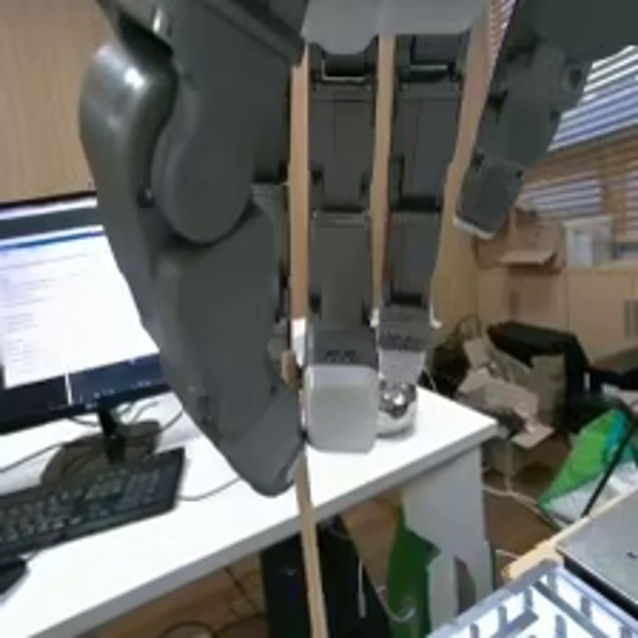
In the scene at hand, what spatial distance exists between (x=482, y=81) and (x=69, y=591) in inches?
139.51

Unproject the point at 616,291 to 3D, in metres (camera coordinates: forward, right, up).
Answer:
(2.272, 1.723, 0.114)

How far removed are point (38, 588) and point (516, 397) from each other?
2.04 m

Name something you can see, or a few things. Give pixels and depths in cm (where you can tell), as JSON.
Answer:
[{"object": "thin wooden chopstick", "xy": [314, 562]}, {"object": "monitor", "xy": [72, 300], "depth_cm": 75.8}]

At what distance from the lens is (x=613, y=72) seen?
2302mm

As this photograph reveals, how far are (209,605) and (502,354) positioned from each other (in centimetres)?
186.5

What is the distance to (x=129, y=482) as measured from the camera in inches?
25.12

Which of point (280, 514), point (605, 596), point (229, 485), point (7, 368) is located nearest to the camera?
point (605, 596)

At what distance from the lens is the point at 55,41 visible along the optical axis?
2.10 metres

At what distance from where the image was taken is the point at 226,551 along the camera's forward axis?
1.613ft

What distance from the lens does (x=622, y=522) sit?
33.3 cm

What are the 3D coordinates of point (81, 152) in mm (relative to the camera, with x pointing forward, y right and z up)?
(2188, -1368, 705)

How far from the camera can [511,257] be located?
9.311ft

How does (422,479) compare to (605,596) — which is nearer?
(605,596)

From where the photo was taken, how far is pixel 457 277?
10.522 ft

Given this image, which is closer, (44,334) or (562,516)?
(44,334)

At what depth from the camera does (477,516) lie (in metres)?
0.69

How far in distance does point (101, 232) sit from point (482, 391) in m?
1.95
